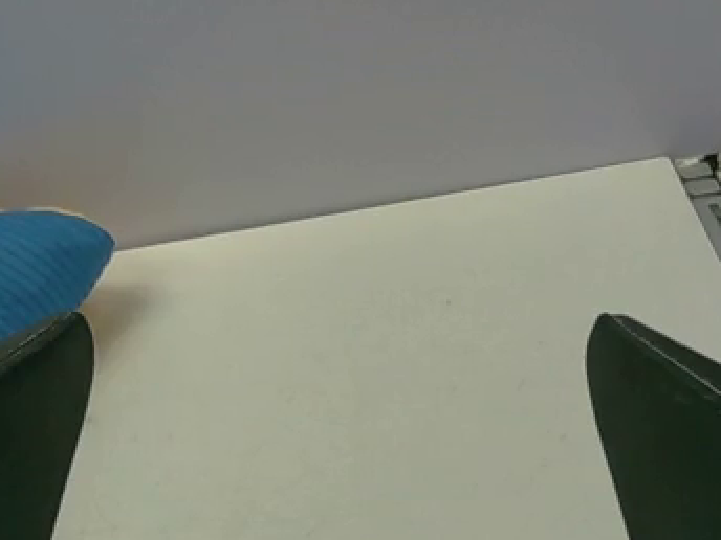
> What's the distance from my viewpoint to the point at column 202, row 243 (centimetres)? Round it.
96
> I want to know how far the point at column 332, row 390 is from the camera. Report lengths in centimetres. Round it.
76
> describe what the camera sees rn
A mostly empty white tabletop against a grey wall, with a blue ribbed object partly in view on the left and dark gripper fingers at both sides.
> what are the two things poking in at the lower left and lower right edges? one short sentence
They are the gripper's fingers.
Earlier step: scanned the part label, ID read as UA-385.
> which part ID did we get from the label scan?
UA-385
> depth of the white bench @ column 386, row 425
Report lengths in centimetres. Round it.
72
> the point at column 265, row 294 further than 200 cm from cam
nope
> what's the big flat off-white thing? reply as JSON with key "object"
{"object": "tabletop"}
